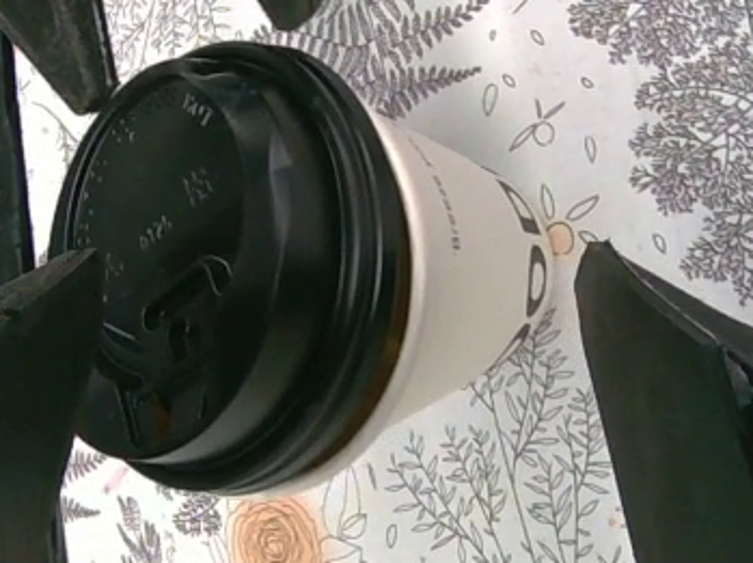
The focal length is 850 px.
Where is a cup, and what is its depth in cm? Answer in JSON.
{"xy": [320, 270], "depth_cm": 14.3}
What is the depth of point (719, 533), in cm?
9.3
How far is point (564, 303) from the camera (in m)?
0.245
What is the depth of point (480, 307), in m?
0.184
